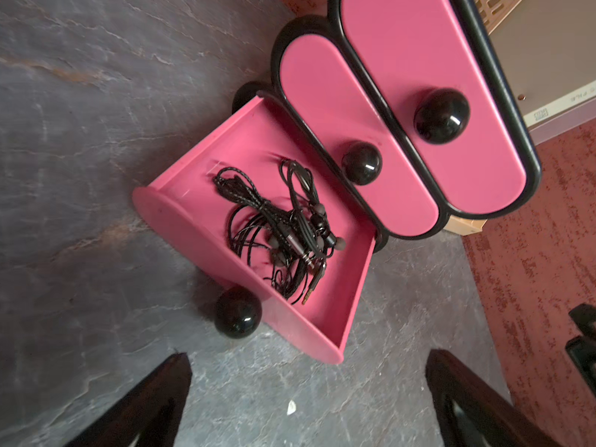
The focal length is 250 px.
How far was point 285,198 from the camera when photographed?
9.44 inches

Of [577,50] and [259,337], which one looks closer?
[259,337]

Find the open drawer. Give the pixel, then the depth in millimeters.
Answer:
[186, 185], 181 millimeters

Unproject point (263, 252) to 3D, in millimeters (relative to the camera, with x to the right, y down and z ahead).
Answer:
(-28, 22, 209)

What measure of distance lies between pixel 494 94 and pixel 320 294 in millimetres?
189

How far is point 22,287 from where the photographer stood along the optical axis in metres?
0.126

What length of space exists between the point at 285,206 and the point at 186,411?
0.510ft

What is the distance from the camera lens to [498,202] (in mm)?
181

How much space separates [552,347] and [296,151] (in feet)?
2.327

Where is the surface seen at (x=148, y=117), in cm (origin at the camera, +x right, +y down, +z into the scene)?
(-11.0, -7.3, 19.0)

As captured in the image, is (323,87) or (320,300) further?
(320,300)

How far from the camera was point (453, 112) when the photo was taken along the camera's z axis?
0.139 metres

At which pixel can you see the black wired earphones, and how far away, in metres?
(280, 228), 0.199 metres

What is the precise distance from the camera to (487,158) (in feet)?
0.537

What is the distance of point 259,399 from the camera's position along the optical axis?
0.183 meters

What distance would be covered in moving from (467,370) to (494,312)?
0.719 m

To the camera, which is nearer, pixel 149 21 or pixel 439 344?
pixel 149 21

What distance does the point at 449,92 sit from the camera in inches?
5.54

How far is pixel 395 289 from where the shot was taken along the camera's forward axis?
348 mm
